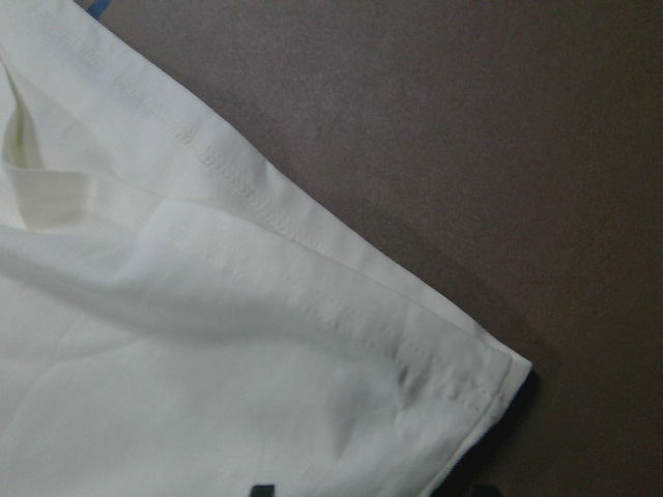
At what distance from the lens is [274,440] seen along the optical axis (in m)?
0.170

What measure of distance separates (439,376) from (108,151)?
0.181 m

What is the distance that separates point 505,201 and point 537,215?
12 millimetres

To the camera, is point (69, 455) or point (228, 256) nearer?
point (228, 256)

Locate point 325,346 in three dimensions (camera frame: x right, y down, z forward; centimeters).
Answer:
(-0.2, 3.5, 16.9)

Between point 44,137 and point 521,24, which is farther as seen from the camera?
point 44,137

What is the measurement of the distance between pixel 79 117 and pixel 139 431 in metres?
0.154

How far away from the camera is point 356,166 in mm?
190

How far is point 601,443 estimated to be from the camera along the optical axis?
145 mm

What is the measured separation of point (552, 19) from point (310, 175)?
10.8 centimetres

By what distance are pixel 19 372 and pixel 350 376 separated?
158 millimetres

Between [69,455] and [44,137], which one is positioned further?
[44,137]

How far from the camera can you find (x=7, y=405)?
214mm

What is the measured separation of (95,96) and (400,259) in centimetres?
17.5

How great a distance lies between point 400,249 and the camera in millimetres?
178

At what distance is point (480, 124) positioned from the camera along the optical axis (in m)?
0.178

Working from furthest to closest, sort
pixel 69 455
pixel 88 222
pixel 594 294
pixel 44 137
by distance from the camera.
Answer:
pixel 44 137, pixel 88 222, pixel 69 455, pixel 594 294

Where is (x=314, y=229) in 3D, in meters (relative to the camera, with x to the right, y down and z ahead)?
(-0.007, -0.007, 0.188)

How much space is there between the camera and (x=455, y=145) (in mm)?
179

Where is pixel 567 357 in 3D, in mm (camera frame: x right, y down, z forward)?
(75, 35, 153)

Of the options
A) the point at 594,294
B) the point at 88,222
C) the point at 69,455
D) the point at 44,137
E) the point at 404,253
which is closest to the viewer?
the point at 594,294

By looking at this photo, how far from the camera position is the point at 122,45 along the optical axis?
244 mm

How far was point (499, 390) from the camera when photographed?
0.150 metres
